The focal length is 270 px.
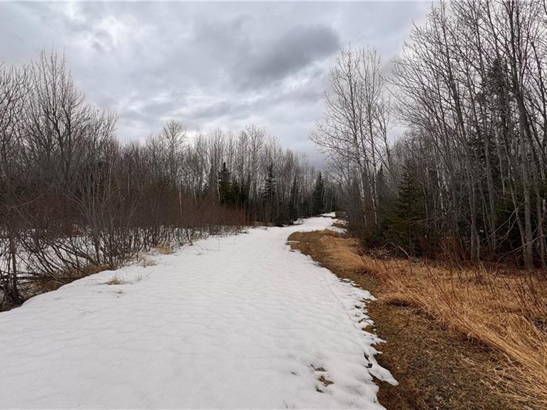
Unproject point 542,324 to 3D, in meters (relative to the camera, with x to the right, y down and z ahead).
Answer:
(3.03, 1.35, 3.09)

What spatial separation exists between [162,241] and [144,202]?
244 centimetres

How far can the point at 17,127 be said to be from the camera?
522 centimetres

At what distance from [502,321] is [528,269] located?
3.02 metres

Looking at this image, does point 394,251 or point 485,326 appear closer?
point 485,326

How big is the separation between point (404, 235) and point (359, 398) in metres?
8.33

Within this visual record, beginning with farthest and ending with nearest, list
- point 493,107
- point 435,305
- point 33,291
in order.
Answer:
point 493,107 > point 33,291 > point 435,305

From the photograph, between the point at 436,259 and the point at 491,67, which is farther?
the point at 436,259

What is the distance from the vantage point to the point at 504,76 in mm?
6125

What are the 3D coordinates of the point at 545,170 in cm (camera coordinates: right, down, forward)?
(735, -95, 742)

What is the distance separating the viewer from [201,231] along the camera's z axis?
16.1 meters

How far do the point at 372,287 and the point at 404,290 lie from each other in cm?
108

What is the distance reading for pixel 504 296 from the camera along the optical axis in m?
4.12

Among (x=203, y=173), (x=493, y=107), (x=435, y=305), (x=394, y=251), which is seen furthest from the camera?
(x=203, y=173)

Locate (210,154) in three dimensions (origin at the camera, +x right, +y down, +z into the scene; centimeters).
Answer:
(-923, -741, 3898)

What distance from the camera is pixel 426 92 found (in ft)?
28.6

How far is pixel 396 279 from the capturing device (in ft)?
18.3

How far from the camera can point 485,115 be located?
7.99 m

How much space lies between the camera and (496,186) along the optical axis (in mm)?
11316

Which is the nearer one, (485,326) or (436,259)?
(485,326)

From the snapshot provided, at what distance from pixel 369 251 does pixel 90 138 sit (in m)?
10.9

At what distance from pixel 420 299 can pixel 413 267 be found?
11.8 feet

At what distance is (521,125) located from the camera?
21.0 ft
